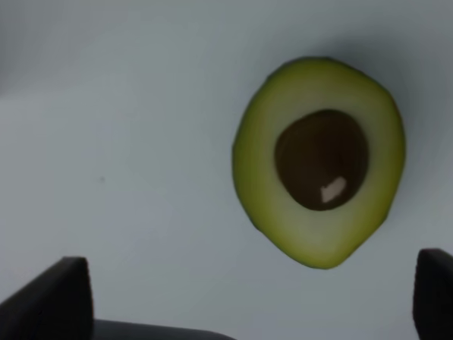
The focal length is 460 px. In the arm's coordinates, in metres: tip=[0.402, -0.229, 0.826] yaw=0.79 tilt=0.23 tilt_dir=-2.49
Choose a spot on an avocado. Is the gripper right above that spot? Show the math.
Avocado: at (319, 150)
Where the gripper would land: (283, 184)
Error right in the picture ≈ 0.013 m
Error up in the picture ≈ 0.014 m
Picture right, in the arm's axes = (cos(yaw), sin(yaw)) = (cos(0.79), sin(0.79)) = (0.704, 0.710)
Picture up, in the arm's axes = (-sin(yaw), cos(yaw)) = (-0.710, 0.704)
Move = error right · picture right + error up · picture up = 0.013 · (0.704, 0.710) + 0.014 · (-0.710, 0.704) = (-0.001, 0.019) m
New position = tip + move = (0.402, -0.229) + (-0.001, 0.019) = (0.401, -0.210) m
Length of the move = √((-0.001)² + 0.019²) = 0.019 m
Lined up (within 0.02 m)? 0.019 < 0.02, so yes
